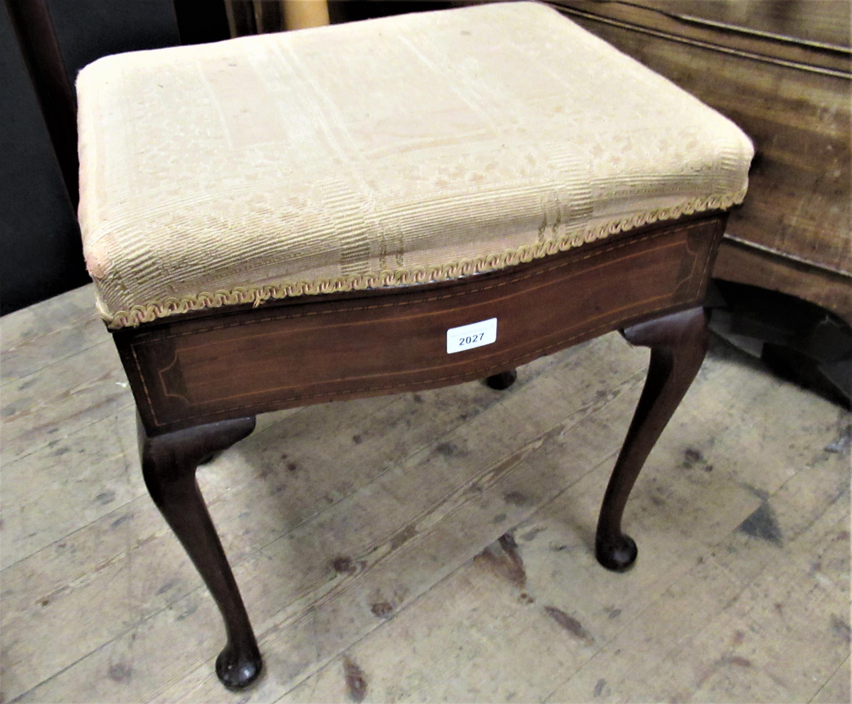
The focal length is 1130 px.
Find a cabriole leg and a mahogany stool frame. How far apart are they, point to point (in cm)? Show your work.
Cabriole leg: pixel (201, 533), depth ~ 98.9 cm
Mahogany stool frame: pixel (407, 356), depth ~ 91.8 cm
Gap in the image plane ~ 23.9 cm
Depth gap = 98.9 - 91.8 = 7.1 cm
Distance = sqrt(gap in the image plane**2 + depth gap**2) = sqrt(23.9**2 + 7.1**2) = 24.9 cm
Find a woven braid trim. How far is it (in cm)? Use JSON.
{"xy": [415, 275], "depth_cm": 87.1}
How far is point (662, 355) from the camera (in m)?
1.056
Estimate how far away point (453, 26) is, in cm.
113.1
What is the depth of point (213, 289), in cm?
83.3
